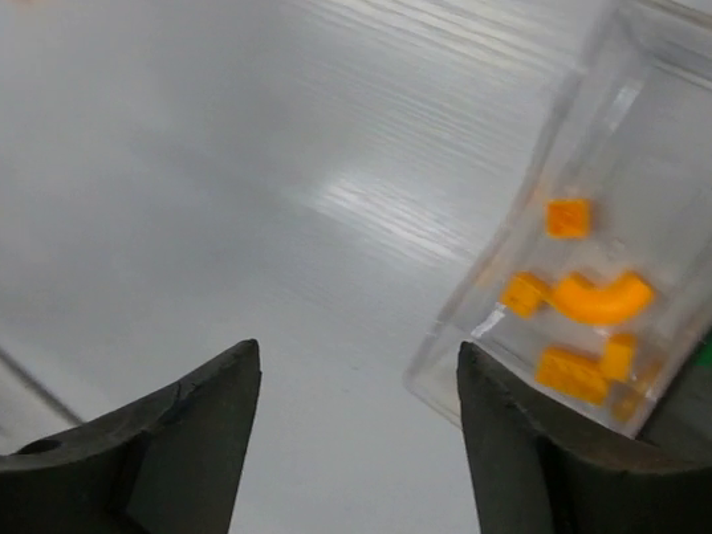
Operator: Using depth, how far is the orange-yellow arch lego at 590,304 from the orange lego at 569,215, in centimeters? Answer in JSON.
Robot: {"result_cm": 4.0}
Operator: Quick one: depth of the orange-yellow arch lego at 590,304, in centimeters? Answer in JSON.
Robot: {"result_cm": 22.5}
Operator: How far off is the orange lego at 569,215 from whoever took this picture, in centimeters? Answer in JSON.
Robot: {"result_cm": 21.8}
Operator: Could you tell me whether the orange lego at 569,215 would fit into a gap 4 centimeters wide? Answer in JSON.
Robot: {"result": true}
